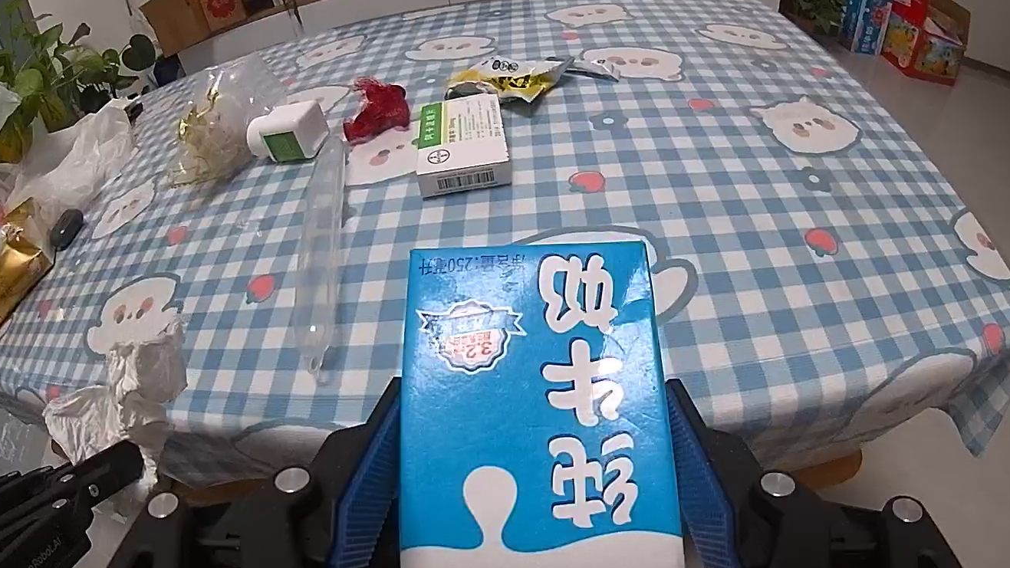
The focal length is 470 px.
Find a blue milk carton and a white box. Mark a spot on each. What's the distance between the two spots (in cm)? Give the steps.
Blue milk carton: at (539, 494), depth ≈ 9.4 cm
White box: at (462, 147), depth ≈ 30.4 cm
Difference across the image ≈ 14.0 cm
Depth difference = 30.4 − 9.4 = 21.0 cm
Total distance = √(difference across the image² + depth difference²) = √(14.0² + 21.0²) = 25.2 cm
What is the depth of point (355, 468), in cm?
7.9
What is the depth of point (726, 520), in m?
0.069
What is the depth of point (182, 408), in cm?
21.0
